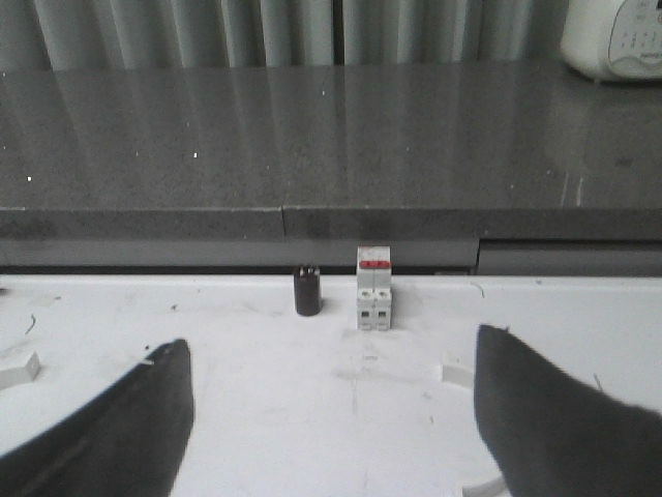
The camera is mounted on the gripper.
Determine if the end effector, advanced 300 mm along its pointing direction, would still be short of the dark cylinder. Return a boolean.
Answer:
True
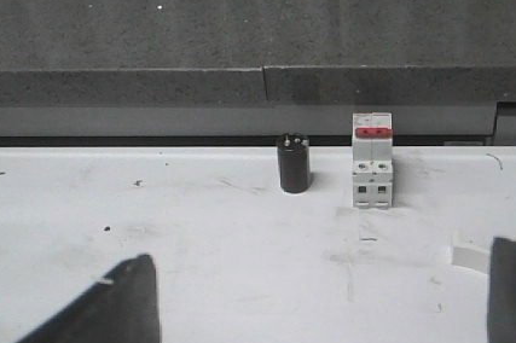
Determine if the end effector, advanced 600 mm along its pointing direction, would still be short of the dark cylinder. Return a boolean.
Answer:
False
